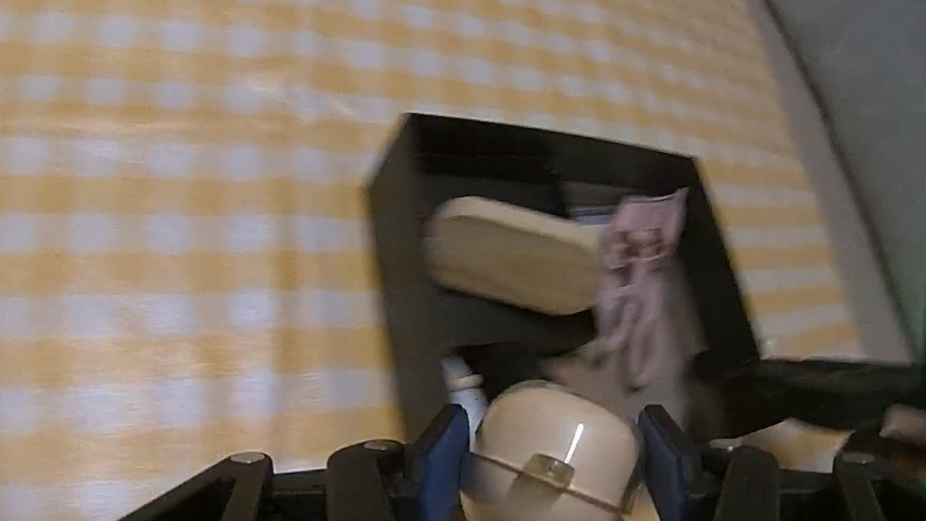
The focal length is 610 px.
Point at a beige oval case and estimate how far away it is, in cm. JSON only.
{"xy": [548, 482], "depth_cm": 12.7}
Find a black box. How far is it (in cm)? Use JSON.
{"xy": [440, 159], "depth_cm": 29.9}
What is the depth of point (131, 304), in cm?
21.7
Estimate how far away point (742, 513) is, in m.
0.08
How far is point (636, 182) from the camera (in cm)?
39.0
